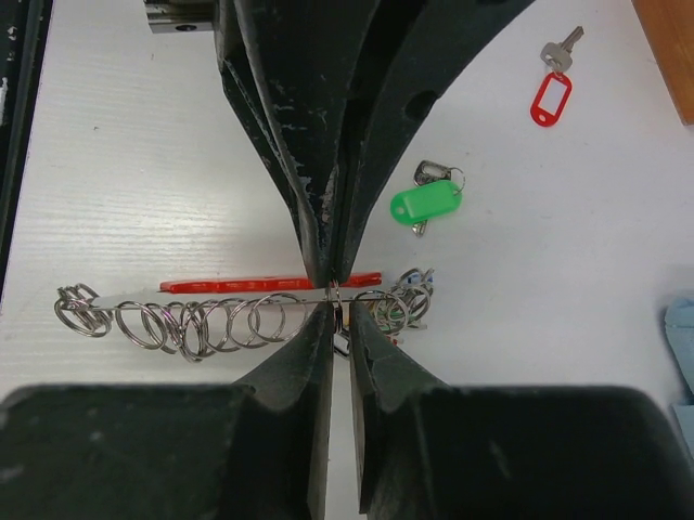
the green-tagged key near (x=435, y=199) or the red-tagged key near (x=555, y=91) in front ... the green-tagged key
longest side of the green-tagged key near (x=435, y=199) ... 2 inches
